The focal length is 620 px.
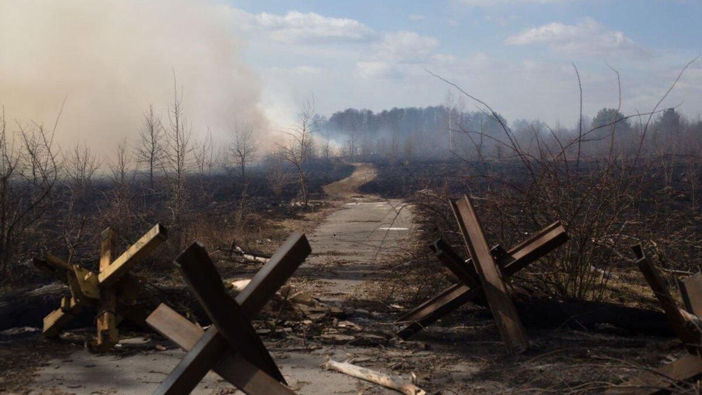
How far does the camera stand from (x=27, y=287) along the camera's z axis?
8539mm

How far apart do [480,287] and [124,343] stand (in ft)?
11.7

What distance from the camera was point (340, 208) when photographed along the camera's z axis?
29.5 m

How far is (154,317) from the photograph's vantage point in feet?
11.9

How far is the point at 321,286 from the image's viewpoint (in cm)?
986

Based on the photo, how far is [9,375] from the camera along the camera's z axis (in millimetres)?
5258

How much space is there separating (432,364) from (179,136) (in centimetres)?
1574

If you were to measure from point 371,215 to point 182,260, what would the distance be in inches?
847

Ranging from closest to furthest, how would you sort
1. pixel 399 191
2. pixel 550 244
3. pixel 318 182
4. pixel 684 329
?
pixel 684 329 < pixel 550 244 < pixel 399 191 < pixel 318 182

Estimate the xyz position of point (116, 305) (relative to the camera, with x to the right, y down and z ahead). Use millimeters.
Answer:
(-2312, 1059, 6074)

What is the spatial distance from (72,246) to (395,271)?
483cm

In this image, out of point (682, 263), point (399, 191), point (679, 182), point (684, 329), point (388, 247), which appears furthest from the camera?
point (399, 191)

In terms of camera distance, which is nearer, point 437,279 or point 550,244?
point 550,244

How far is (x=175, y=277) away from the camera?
33.1ft

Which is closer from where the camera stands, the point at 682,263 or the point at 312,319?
the point at 312,319

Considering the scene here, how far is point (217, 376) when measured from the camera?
5078mm

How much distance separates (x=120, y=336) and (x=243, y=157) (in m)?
31.7

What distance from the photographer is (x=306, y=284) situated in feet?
32.7

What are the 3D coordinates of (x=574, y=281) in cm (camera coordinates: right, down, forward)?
(264, 99, 727)

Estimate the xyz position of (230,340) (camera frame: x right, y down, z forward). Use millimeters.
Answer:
(-637, 752, 3252)

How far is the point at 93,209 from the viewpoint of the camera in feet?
85.0

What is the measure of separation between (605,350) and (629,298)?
9.73 ft

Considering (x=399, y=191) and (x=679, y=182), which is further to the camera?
(x=399, y=191)
